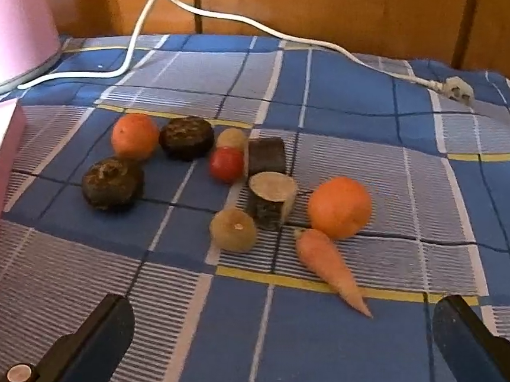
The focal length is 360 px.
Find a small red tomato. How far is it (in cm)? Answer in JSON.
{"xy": [226, 164], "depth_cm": 25.4}
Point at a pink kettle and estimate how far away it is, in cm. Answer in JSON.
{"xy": [2, 20], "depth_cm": 31.4}
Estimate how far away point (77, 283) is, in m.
0.186
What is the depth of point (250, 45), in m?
0.437
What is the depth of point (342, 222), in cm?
21.2
